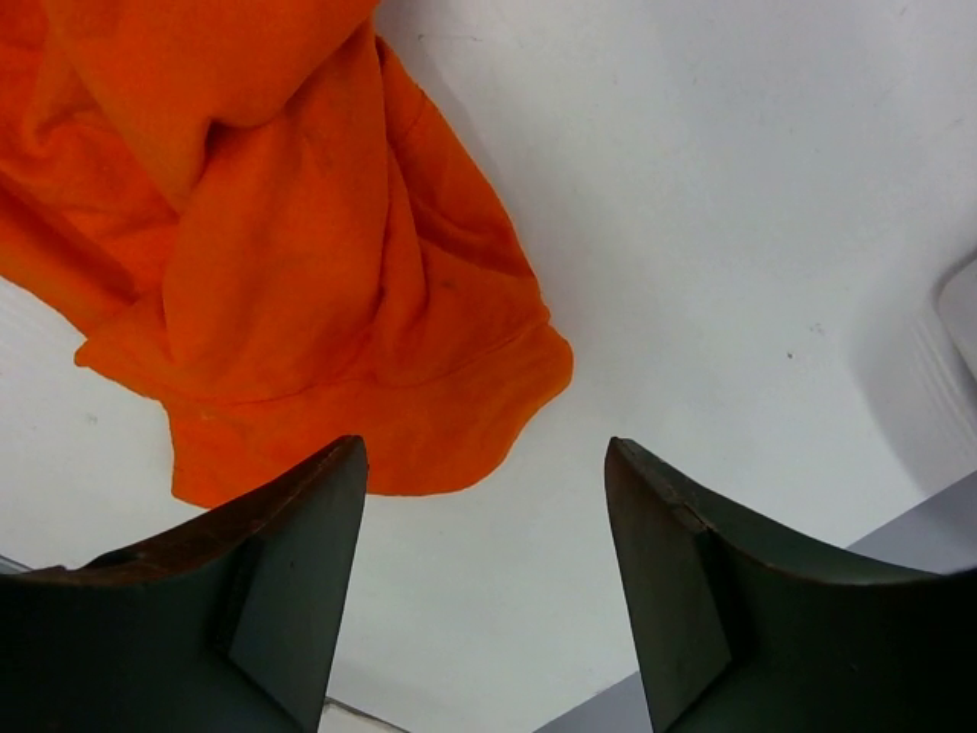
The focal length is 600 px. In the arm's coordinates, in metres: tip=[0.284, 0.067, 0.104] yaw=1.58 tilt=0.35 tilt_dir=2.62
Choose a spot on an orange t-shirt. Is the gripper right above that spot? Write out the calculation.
Orange t-shirt: pixel (290, 275)
Spot straight below the gripper: (451, 332)
Error right in the image ~ -0.048 m
Error up in the image ~ 0.024 m
Image right, in the arm's axes = (cos(yaw), sin(yaw)) = (cos(1.58), sin(1.58)) = (-0.009, 1.000)
Image up, in the arm's axes = (-sin(yaw), cos(yaw)) = (-1.000, -0.009)
Move = error right * image right + error up * image up = -0.048 * (-0.009, 1.000) + 0.024 * (-1.000, -0.009) = (-0.024, -0.048) m
New position = tip + move = (0.284, 0.067) + (-0.024, -0.048) = (0.260, 0.019) m
Length of the move = sqrt((-0.024)**2 + (-0.048)**2) = 0.054 m
Lined up (within 0.02 m)? 0.054 >= 0.02, so no
